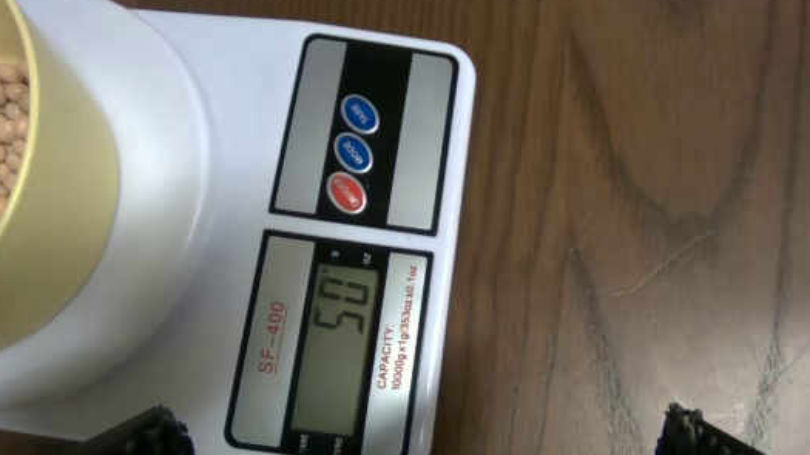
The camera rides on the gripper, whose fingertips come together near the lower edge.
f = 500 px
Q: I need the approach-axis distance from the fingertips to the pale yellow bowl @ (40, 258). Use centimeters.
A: Approximately 3 centimeters.
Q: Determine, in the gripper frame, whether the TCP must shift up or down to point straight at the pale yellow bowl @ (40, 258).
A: It's up in the gripper's frame.
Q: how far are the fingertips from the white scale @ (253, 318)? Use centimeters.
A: The gap is 8 centimeters.
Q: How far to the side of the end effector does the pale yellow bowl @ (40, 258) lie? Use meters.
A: 0.09 meters to the left, roughly.
